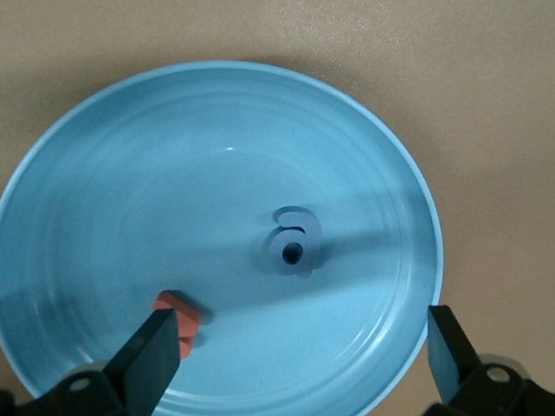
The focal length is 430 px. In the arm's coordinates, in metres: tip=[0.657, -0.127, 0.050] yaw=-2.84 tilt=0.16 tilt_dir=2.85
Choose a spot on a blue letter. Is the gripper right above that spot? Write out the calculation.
Blue letter: at (296, 244)
Going straight down, the gripper lands at: (296, 263)
Offset right in the picture ~ 0.000 m
Offset up in the picture ~ 0.008 m
Picture right, in the arm's axes = (cos(yaw), sin(yaw)) = (cos(-2.84), sin(-2.84)) = (-0.955, -0.297)
Picture up, in the arm's axes = (-sin(yaw), cos(yaw)) = (0.297, -0.955)
Move = offset right * picture right + offset up * picture up = 0.000 * (-0.955, -0.297) + 0.008 * (0.297, -0.955) = (0.002, -0.008) m
New position = tip + move = (0.657, -0.127) + (0.002, -0.008) = (0.659, -0.135) m
Distance to move = sqrt(0.002**2 + (-0.008)**2) = 0.008 m
Lined up (within 0.02 m)? 0.008 < 0.02, so yes
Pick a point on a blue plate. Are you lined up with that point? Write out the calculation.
Blue plate: at (143, 180)
Going straight down, the gripper lands at: (296, 263)
Offset right in the picture ~ -0.068 m
Offset up in the picture ~ 0.043 m
Picture right, in the arm's axes = (cos(yaw), sin(yaw)) = (cos(-2.84), sin(-2.84)) = (-0.955, -0.297)
Picture up, in the arm's axes = (-sin(yaw), cos(yaw)) = (0.297, -0.955)
Move = offset right * picture right + offset up * picture up = -0.068 * (-0.955, -0.297) + 0.043 * (0.297, -0.955) = (0.078, -0.021) m
New position = tip + move = (0.657, -0.127) + (0.078, -0.021) = (0.735, -0.148) m
Distance to move = sqrt(0.078**2 + (-0.021)**2) = 0.081 m
Lined up (within 0.02 m)? 0.081 >= 0.02, so no
